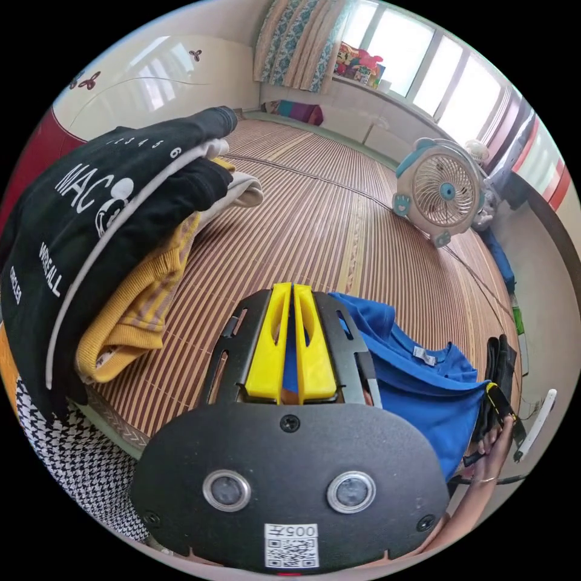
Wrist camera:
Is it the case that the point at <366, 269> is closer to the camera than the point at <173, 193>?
no
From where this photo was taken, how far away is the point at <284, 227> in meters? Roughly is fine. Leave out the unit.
0.33
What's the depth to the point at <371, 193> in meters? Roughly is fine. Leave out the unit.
0.51
